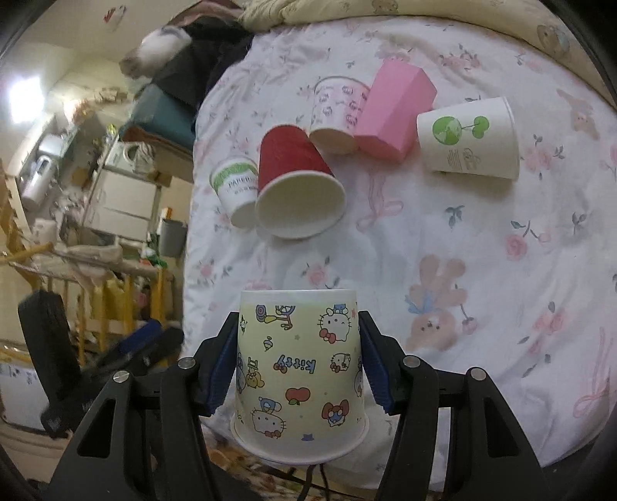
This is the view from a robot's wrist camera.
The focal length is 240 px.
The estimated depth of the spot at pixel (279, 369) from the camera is 8 centimeters.
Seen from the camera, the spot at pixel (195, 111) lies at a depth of 54 centimeters.
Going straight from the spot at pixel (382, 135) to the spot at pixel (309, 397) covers 19 centimeters.
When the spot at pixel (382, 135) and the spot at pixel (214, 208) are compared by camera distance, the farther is the spot at pixel (214, 208).
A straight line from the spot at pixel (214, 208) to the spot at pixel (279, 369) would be 34 centimeters long.
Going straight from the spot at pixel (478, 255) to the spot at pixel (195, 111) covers 72 centimeters.
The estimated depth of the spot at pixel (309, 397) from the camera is 8 centimeters.
